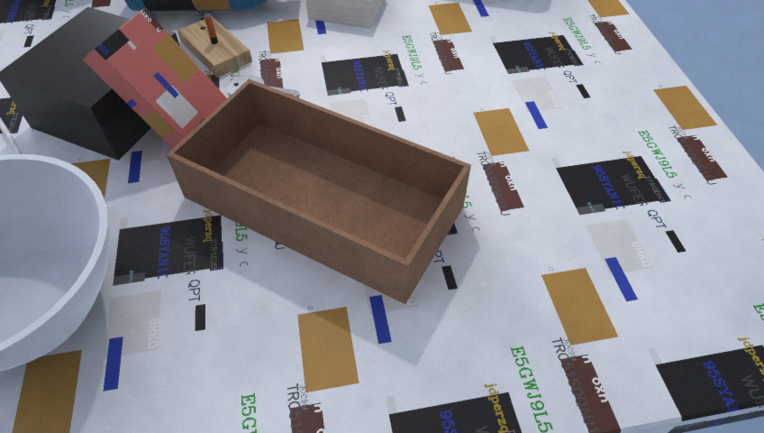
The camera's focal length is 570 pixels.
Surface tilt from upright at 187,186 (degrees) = 0
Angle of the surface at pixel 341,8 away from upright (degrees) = 0
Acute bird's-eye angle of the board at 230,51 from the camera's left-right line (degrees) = 50
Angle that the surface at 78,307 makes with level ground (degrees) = 69
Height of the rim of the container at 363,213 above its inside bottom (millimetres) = 39
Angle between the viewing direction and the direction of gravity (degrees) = 38
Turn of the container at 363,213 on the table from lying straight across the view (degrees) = 29
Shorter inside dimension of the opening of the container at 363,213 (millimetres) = 79
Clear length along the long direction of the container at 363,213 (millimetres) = 165
